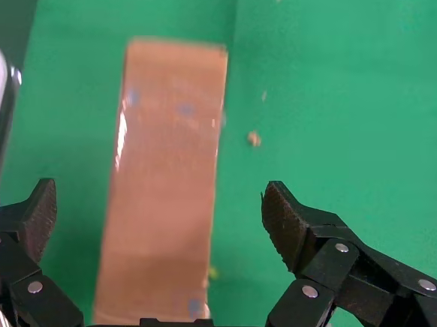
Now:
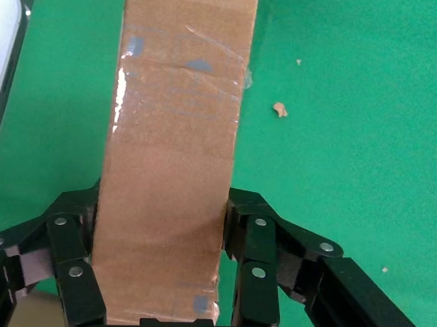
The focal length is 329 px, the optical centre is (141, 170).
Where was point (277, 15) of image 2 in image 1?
[240, 58]
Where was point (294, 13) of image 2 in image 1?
[254, 56]
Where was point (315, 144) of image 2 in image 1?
[289, 165]
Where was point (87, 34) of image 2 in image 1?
[75, 87]
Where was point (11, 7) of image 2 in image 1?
out of view
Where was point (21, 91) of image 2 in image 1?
[18, 143]
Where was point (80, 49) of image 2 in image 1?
[70, 101]
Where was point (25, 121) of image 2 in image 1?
[24, 169]
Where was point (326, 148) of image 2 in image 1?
[299, 168]
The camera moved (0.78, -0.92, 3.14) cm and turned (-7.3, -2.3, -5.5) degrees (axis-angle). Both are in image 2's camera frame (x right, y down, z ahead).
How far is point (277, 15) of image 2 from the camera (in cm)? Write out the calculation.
Match in image 1: (240, 58)
Lens distortion: small
Corrected for the turn = (240, 58) rotated by (7.3, 2.3, 5.5) degrees = (273, 19)
Parallax in x = 273 - 277 = -4 px, too small to triangulate
Estimated depth ≈ 36.3 cm
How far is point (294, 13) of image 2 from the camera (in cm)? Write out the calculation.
Match in image 1: (254, 56)
Lens distortion: small
Corrected for the turn = (254, 56) rotated by (7.3, 2.3, 5.5) degrees = (289, 18)
Parallax in x = 289 - 294 = -5 px, too small to triangulate
Estimated depth ≈ 36.2 cm
